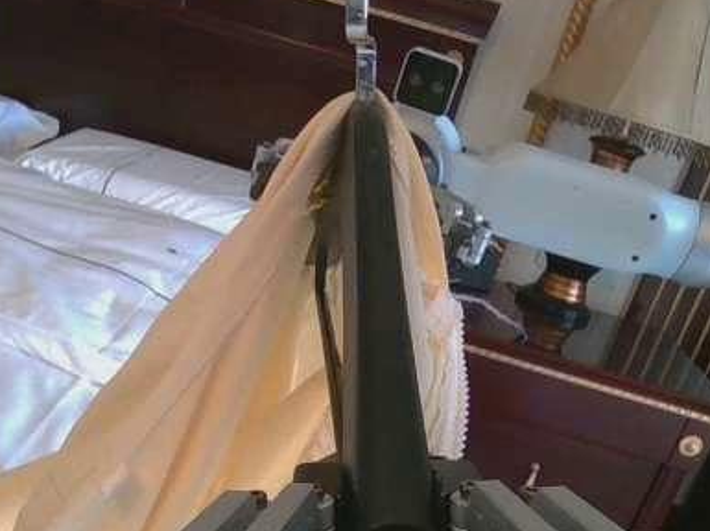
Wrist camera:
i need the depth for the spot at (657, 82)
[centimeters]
Roughly 143.4 centimeters
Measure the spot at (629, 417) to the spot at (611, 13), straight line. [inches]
Roughly 32.3 inches
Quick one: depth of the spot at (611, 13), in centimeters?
Roughly 152.6 centimeters
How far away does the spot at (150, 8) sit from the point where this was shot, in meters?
Roughly 1.781 meters
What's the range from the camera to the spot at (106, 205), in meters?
Roughly 1.205 meters
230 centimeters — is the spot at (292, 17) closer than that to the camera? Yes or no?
Yes
